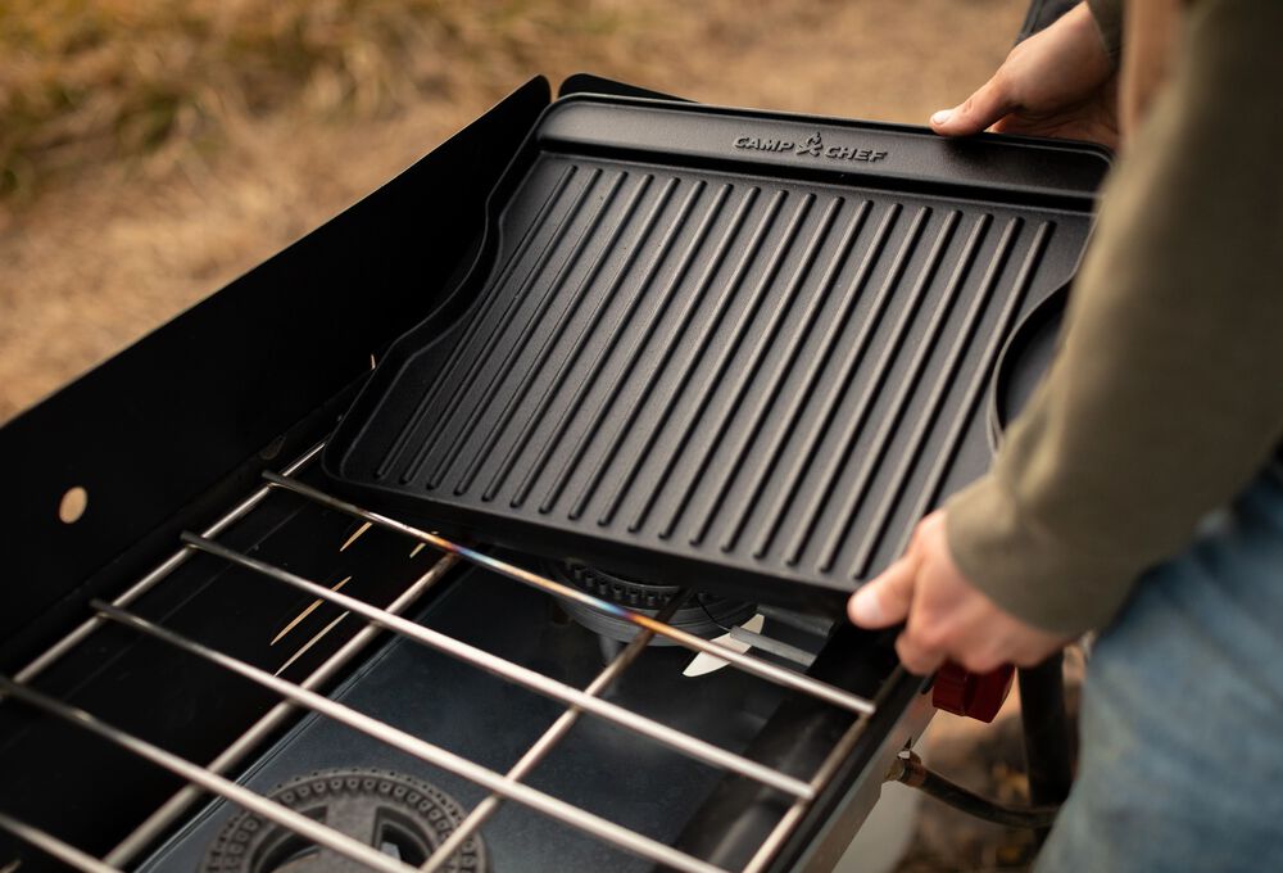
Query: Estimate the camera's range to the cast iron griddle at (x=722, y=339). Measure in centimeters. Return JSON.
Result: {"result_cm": 116.4}
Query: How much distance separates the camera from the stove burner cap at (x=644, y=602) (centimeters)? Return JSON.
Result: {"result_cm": 116.1}
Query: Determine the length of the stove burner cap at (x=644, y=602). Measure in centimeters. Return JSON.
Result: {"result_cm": 10.9}
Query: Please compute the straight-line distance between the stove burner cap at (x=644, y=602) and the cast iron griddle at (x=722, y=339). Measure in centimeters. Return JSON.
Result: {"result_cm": 14.5}
